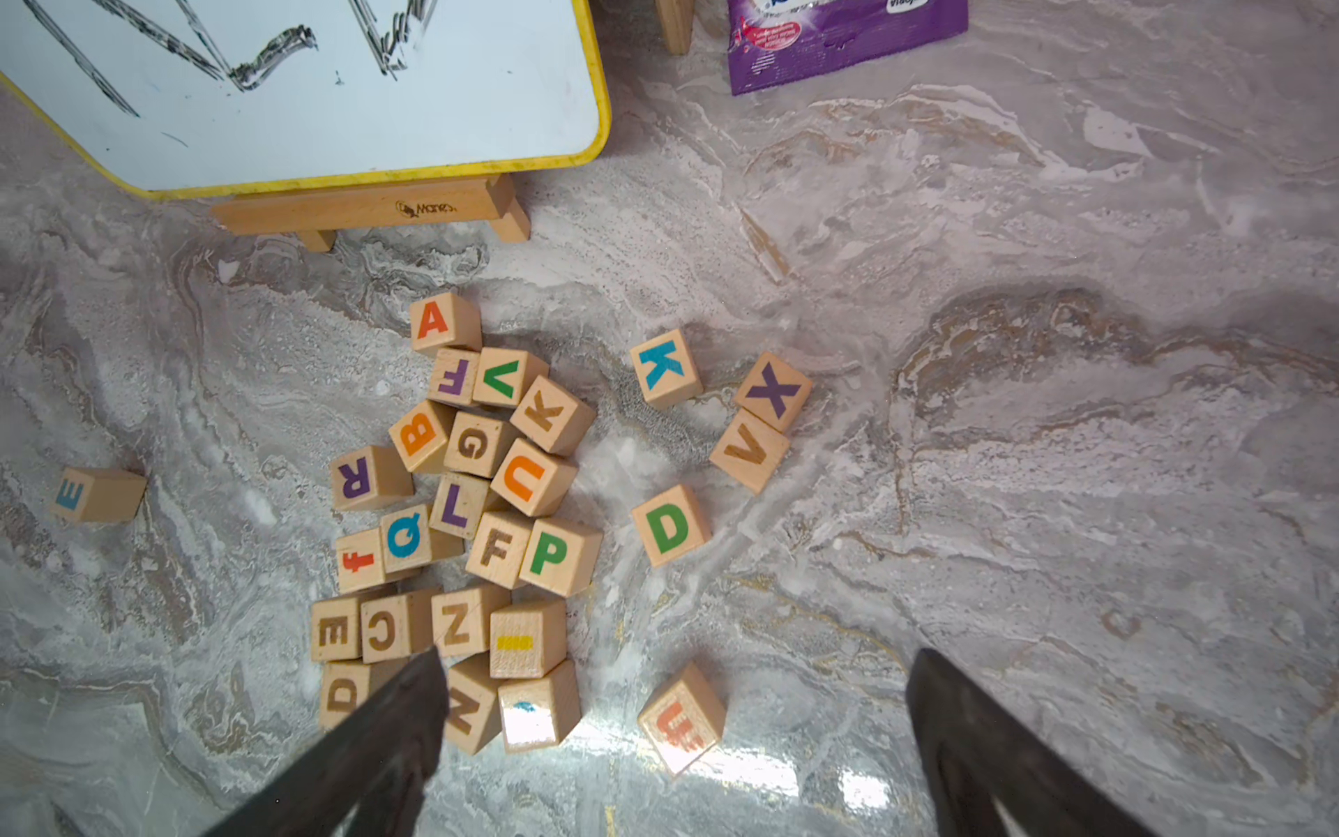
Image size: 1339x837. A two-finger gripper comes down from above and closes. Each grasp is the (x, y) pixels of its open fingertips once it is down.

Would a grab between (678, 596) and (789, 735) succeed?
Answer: No

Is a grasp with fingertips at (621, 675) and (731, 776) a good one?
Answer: Yes

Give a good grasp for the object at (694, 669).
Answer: [[623, 718], [752, 696]]

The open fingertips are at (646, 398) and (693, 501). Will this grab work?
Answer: No

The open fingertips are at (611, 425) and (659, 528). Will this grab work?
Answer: No

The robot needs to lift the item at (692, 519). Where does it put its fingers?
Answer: [[635, 545], [721, 501]]

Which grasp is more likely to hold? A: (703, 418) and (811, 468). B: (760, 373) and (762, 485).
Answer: A

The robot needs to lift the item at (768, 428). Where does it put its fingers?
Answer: [[718, 399], [808, 458]]

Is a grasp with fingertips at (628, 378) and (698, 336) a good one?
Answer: Yes

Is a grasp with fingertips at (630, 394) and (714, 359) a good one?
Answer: Yes

